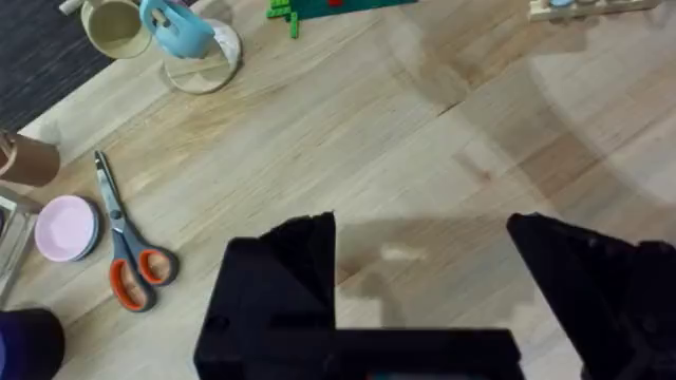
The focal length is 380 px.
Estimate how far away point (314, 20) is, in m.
0.47
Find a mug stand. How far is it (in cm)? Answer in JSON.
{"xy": [202, 75], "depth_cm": 47.6}
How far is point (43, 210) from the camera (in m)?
0.47
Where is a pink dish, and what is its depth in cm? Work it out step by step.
Position in the image: (64, 228)
Endpoints: (68, 195), (68, 261)
Apparent size = 261 - 195 = 66 px
True size ≈ 7.9 cm
Depth = focal length × true size / apparent size = 380 × 7.9 / 66 = 45.5 cm
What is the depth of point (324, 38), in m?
0.46
